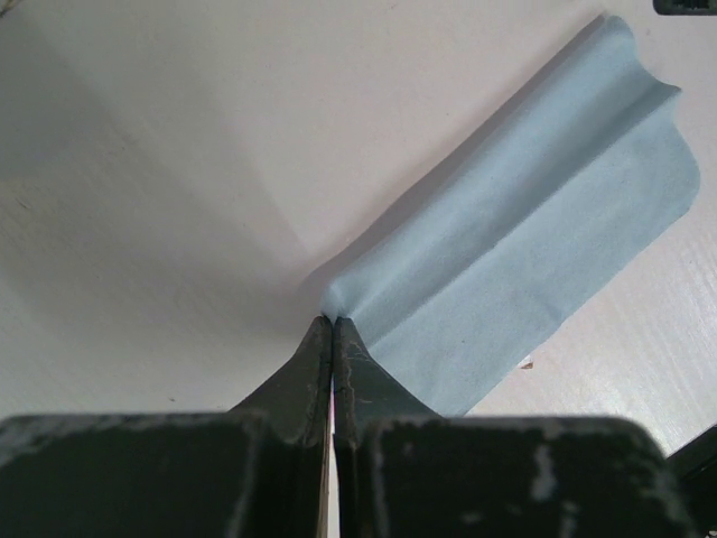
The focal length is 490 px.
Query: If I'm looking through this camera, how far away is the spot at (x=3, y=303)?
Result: approximately 136 millimetres
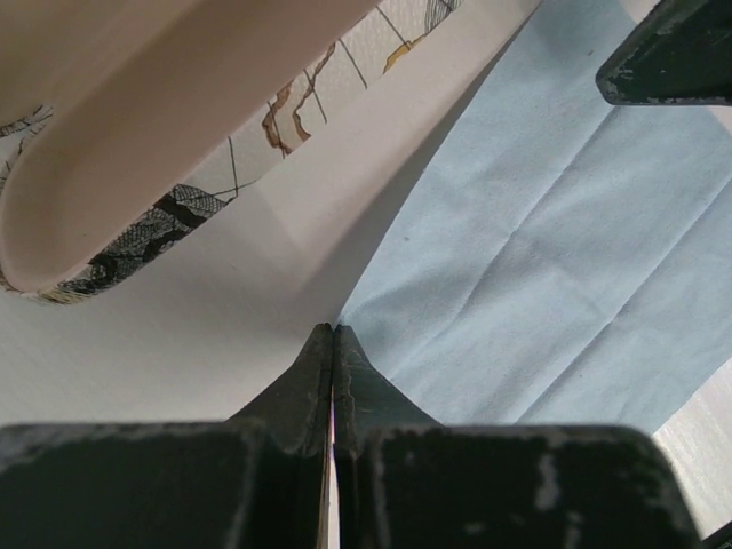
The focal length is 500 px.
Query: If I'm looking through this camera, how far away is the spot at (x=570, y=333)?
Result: approximately 171 millimetres
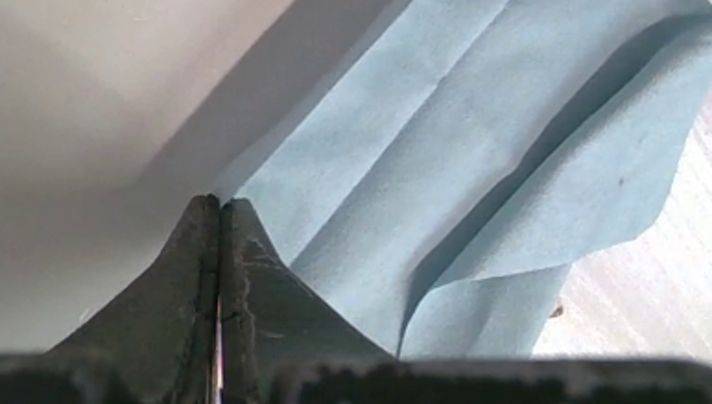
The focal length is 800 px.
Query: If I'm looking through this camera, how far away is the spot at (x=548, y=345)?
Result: approximately 209 millimetres
